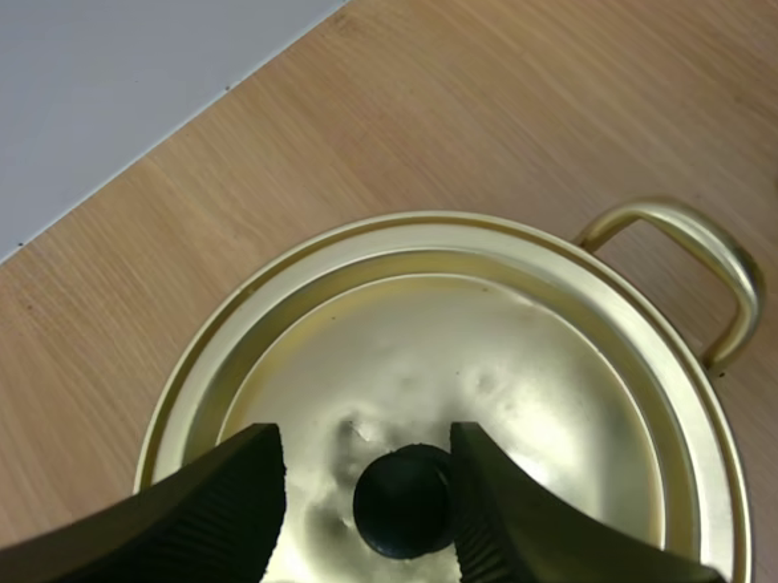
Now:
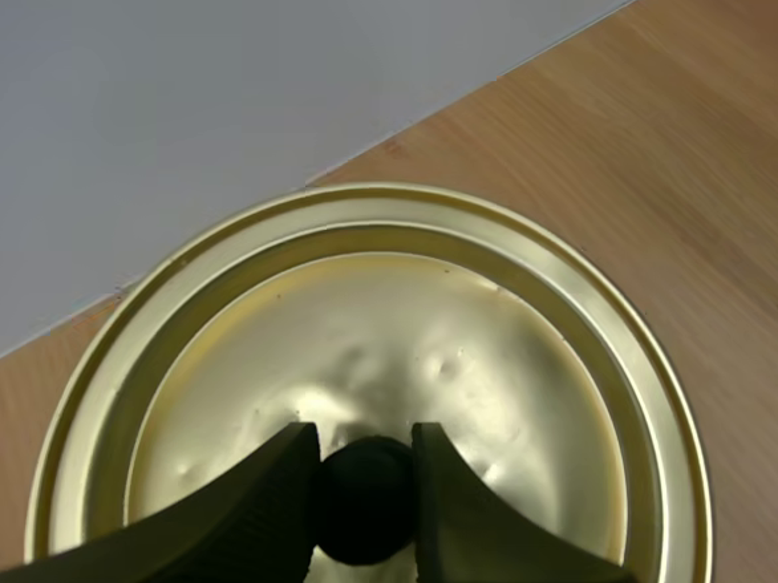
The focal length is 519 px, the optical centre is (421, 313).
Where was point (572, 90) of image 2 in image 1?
out of view
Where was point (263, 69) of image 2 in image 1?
out of view
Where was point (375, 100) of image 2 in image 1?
out of view
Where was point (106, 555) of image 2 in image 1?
on the gripper
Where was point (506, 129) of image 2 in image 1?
out of view
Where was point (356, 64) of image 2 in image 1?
out of view
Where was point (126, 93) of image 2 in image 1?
out of view
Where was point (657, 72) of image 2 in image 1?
out of view
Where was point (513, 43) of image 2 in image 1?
out of view
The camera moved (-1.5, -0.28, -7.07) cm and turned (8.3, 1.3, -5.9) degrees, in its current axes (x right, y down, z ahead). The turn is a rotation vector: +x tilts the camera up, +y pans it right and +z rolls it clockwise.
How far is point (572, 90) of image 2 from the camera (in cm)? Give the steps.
Same point in image 1: out of view, so can't triangulate
Depth by eye ≈ 38.0 cm
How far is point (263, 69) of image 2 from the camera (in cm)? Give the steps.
Same point in image 1: out of view, so can't triangulate
Depth by eye ≈ 32.4 cm
